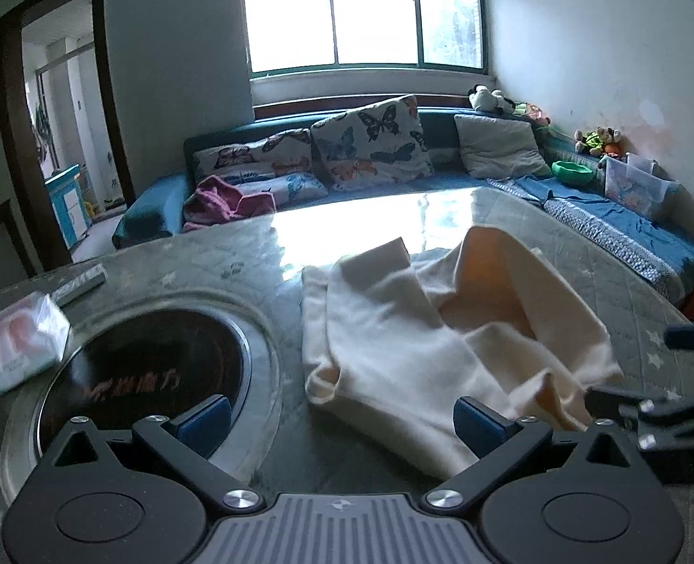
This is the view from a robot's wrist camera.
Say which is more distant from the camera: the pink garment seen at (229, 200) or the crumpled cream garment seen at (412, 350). the pink garment
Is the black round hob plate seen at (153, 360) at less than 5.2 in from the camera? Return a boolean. false
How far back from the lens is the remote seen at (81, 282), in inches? approx. 16.2 in
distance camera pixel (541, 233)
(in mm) approx. 464 mm
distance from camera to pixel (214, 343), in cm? approx. 30.9 cm
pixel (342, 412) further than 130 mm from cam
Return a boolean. true
